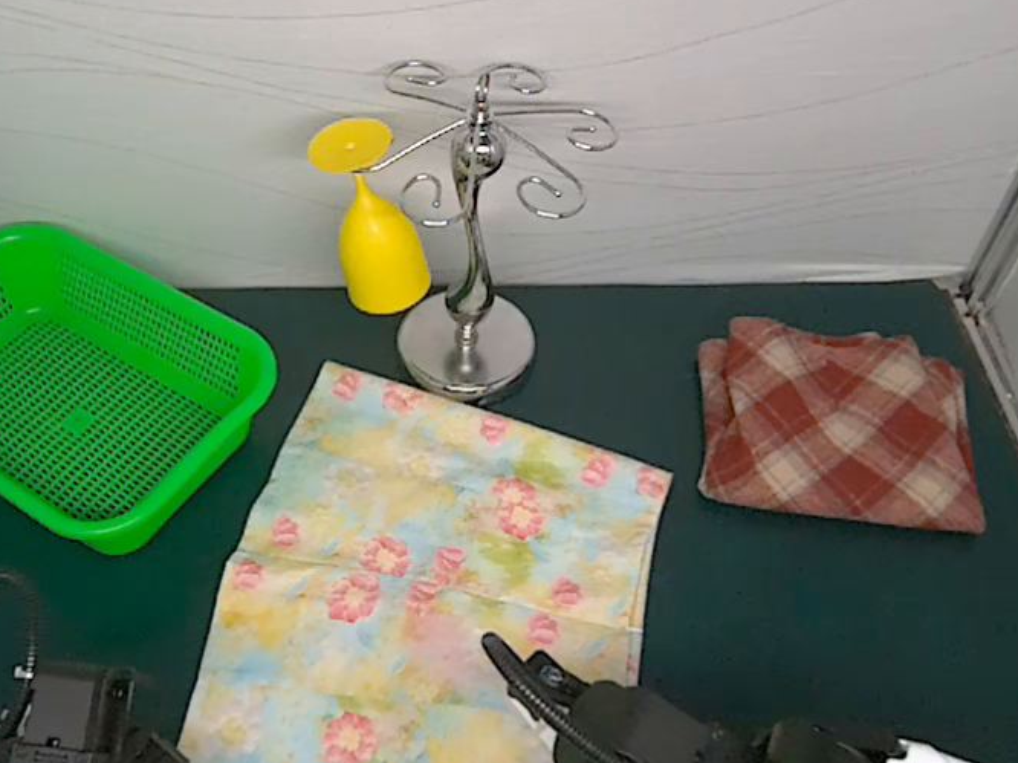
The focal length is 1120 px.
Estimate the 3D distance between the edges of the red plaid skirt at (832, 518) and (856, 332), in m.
0.21
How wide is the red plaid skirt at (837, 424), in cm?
26.2
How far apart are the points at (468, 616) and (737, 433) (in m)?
0.32
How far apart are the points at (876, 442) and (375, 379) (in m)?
0.49
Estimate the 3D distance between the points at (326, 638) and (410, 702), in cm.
9.3
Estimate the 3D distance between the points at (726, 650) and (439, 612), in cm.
25.2
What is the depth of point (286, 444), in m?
1.11
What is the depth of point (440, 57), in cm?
104.4
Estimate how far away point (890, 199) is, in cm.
118.8
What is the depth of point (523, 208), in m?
0.91
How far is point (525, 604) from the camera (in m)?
0.99
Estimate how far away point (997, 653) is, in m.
0.98
